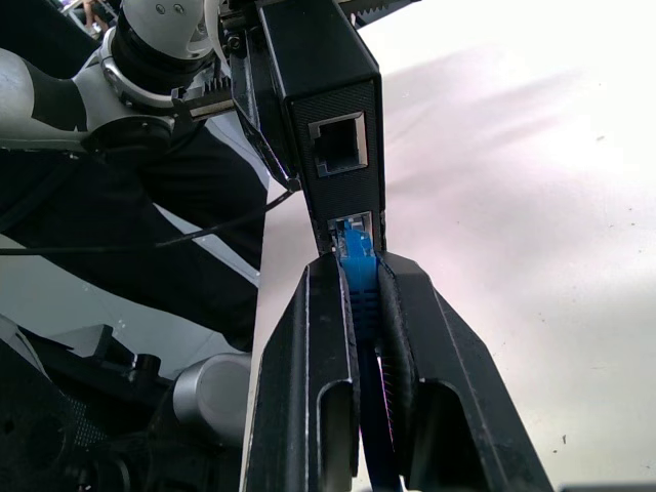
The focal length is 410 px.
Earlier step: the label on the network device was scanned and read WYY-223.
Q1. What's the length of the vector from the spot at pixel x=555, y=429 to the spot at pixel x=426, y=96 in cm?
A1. I'd say 27.5 cm.

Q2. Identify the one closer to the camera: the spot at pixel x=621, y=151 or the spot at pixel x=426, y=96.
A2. The spot at pixel x=621, y=151 is nearer.

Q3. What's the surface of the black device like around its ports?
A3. Finely textured

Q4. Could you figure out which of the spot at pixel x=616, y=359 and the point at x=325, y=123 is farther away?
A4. It's the spot at pixel x=616, y=359.

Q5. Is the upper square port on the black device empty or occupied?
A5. The upper port is empty.

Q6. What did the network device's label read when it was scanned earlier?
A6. WYY-223

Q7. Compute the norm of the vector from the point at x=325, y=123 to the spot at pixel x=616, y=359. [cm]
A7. Somewhere around 16.2 cm.

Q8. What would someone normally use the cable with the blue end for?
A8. Connecting devices to a network

